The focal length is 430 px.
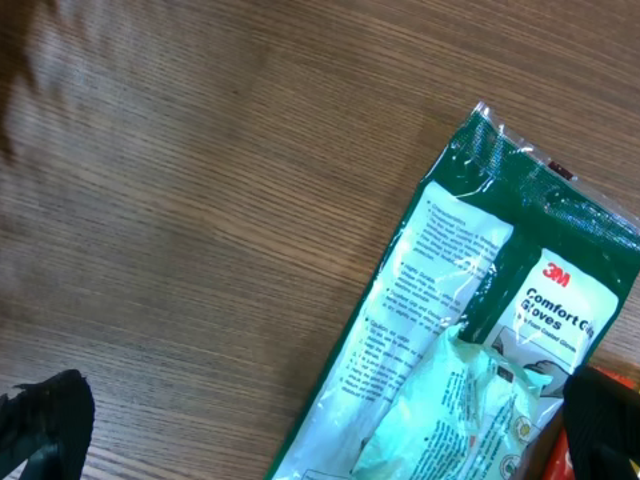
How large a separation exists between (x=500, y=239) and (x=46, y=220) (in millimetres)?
231

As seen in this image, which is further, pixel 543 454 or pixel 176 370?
pixel 543 454

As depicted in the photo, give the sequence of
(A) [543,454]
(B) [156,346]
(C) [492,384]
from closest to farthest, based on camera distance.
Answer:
(C) [492,384] → (B) [156,346] → (A) [543,454]

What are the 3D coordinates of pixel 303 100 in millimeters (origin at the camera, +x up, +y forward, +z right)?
(73, 227, -8)

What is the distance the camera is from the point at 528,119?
239mm

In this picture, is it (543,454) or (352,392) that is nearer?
(352,392)

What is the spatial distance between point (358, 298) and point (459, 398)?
0.231ft

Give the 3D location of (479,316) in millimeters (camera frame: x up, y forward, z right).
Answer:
(-41, 226, 85)

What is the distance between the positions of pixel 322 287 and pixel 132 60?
14.9 centimetres

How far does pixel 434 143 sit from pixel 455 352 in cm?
11.1

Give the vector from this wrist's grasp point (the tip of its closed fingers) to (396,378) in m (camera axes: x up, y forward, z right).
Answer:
(-0.037, 0.126, 0.037)

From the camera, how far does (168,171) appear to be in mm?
222

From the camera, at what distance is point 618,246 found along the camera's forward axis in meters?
0.234

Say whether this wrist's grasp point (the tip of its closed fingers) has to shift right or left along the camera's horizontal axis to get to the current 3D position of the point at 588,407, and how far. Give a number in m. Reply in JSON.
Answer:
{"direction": "right", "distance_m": 0.048}

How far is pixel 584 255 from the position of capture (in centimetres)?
22.9

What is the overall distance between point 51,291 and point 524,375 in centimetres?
24.3

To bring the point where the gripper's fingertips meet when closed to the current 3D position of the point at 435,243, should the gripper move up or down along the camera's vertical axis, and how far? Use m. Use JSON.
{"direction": "up", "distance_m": 0.032}

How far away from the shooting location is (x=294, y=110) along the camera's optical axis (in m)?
0.227

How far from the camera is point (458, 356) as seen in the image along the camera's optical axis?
0.201m

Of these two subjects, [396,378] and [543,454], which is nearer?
[396,378]

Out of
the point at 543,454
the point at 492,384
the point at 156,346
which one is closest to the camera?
the point at 492,384

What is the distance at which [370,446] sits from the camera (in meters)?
0.218

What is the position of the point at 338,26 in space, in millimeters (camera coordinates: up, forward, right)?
(113, 227, 10)

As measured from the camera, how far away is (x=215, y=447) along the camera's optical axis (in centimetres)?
23.0

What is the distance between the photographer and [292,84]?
0.742ft

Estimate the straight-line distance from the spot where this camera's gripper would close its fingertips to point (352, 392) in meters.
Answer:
0.129

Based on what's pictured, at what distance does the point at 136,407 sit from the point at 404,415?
0.137 metres
